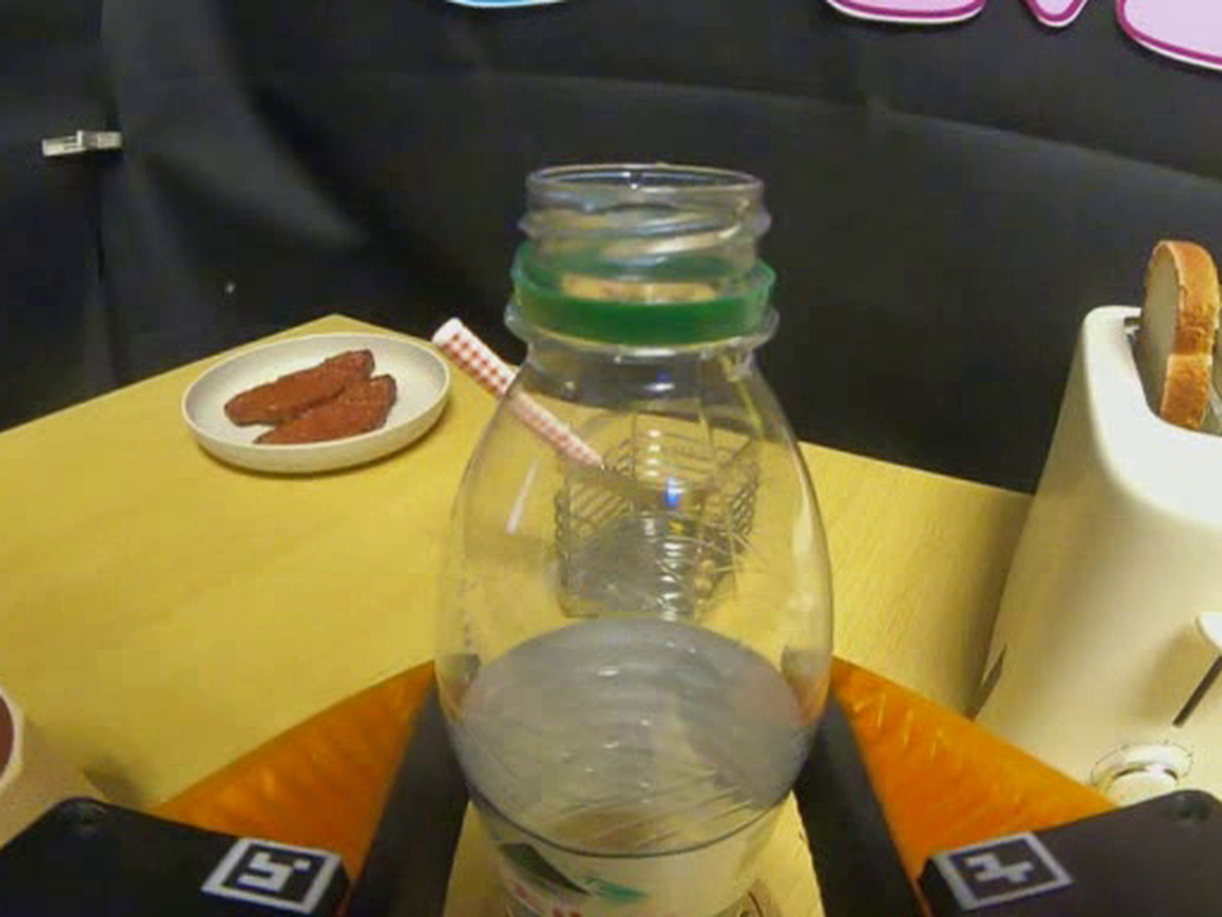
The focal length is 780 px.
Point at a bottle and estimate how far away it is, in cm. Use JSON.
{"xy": [633, 583], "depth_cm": 9.2}
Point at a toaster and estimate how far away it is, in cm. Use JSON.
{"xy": [1218, 548], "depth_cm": 16.2}
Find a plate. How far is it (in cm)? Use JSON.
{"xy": [263, 364], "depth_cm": 63.7}
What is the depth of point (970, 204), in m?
0.491
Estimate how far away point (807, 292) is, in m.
0.572
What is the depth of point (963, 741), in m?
0.102
